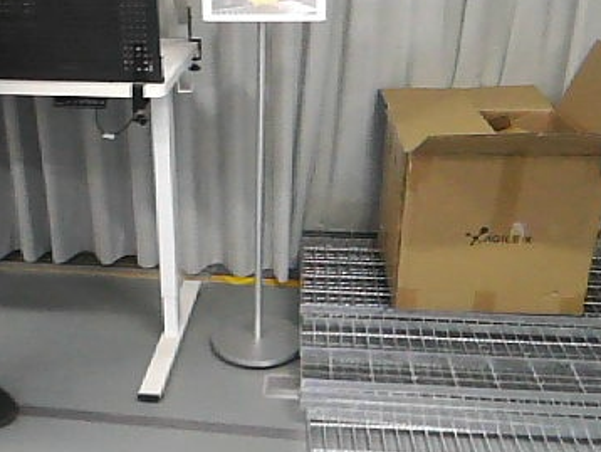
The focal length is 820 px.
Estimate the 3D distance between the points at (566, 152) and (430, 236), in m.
0.392
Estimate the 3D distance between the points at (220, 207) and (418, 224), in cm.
90.4
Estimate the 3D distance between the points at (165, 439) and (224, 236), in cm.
96.5
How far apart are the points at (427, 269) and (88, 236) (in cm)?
127.0
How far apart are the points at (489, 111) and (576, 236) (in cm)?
51.5
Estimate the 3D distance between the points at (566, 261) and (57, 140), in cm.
161.8
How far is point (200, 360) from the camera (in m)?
2.462
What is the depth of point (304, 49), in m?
2.564
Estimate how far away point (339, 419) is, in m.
2.063
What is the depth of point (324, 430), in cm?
205.6
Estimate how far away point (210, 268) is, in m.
2.828
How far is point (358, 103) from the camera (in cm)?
261.1
